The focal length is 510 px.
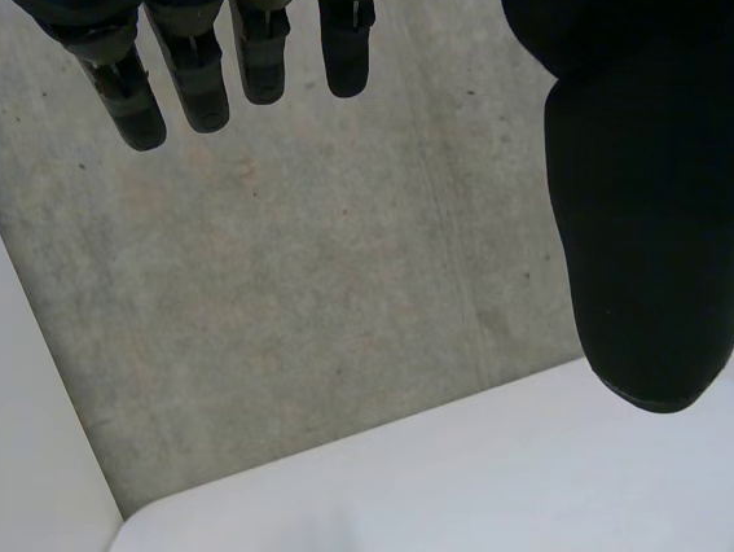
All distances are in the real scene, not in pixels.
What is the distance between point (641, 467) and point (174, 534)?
0.57 m

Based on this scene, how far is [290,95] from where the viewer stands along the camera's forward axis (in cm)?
67.0

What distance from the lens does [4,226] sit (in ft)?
2.12

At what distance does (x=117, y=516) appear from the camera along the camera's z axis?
69.4 cm

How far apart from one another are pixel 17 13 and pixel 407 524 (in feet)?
2.49

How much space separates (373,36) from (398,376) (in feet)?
1.55

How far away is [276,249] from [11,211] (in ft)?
1.11

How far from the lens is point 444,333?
2.465 feet

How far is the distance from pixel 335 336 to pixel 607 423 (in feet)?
1.22

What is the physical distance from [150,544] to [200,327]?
281mm

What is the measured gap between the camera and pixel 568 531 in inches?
18.85

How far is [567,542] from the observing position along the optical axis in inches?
18.44

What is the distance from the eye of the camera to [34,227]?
650 millimetres

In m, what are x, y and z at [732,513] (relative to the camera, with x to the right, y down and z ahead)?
(0.333, 0.217, 0.456)

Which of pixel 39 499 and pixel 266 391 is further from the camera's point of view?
pixel 266 391

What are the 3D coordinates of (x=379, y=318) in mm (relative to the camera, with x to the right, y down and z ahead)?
(19, 61, 733)

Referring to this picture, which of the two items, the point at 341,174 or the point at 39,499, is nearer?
the point at 39,499

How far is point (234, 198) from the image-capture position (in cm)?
68.0

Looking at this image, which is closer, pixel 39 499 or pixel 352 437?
pixel 39 499

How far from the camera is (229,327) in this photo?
705 mm

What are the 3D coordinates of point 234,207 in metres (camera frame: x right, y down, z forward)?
(-0.177, -0.091, 0.682)
